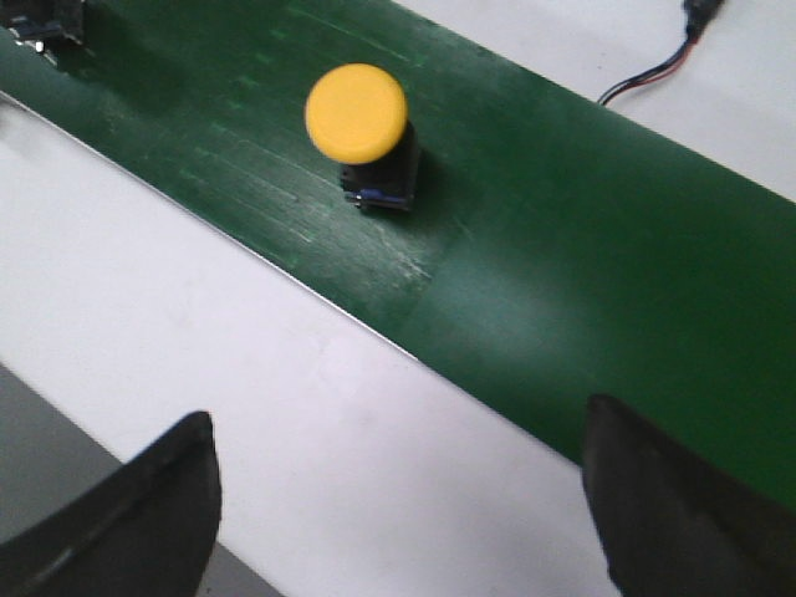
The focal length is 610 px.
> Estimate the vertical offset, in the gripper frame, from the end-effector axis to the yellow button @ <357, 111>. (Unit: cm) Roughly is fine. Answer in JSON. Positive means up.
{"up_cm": 5}
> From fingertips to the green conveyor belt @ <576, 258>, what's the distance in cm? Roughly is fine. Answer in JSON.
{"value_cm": 19}
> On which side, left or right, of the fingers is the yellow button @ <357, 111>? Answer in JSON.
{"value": "left"}
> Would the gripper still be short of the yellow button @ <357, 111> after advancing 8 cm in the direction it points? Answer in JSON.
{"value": true}
